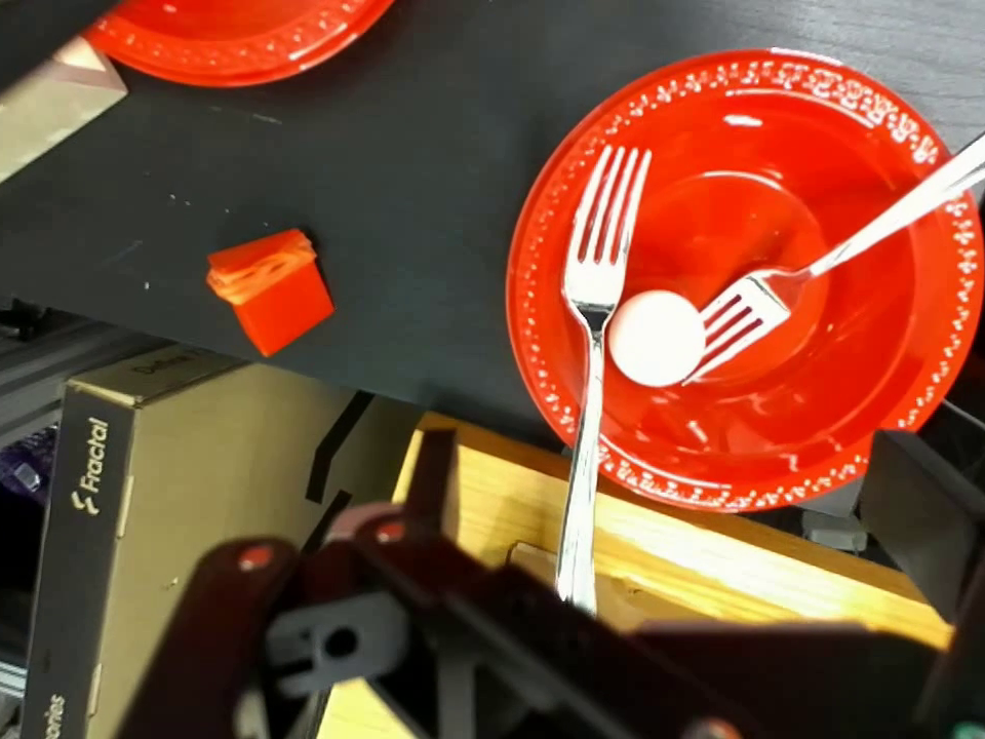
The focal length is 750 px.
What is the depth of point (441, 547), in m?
0.111
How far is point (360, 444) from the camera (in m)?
0.824
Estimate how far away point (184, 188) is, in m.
0.336
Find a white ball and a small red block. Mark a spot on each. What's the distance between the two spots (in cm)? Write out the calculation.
White ball: pixel (657, 339), depth: about 31.3 cm
Small red block: pixel (281, 302), depth: about 31.9 cm
Difference across the image: about 15.9 cm
Depth difference = 31.9 - 31.3 = 0.6 cm
Straight-line distance = sqrt(difference across the image^2 + depth difference^2) = sqrt(15.9^2 + 0.6^2) = 15.9 cm
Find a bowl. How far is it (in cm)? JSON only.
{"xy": [970, 246], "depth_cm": 27.3}
